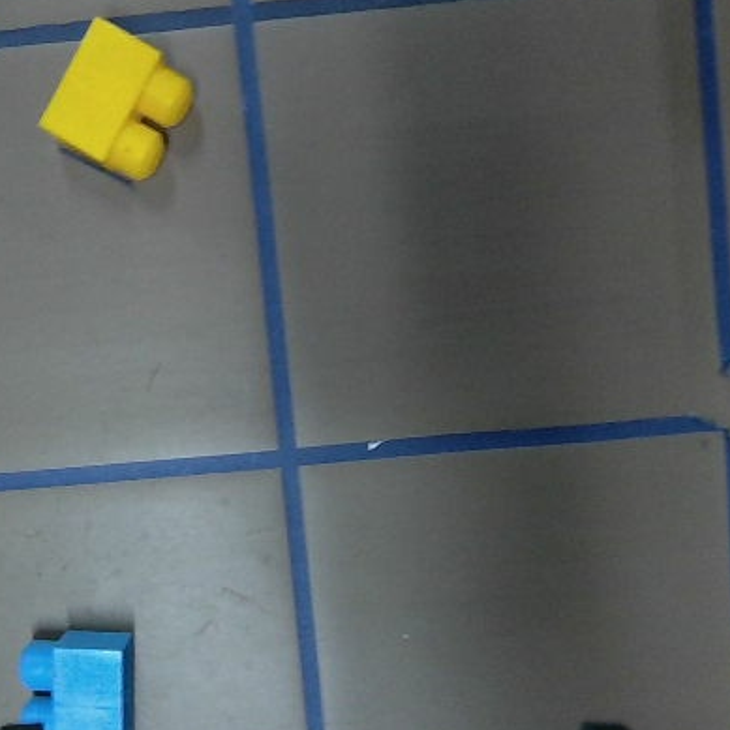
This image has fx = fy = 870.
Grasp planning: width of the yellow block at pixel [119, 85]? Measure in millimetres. 58 millimetres
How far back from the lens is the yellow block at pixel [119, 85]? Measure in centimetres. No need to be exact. 44 centimetres
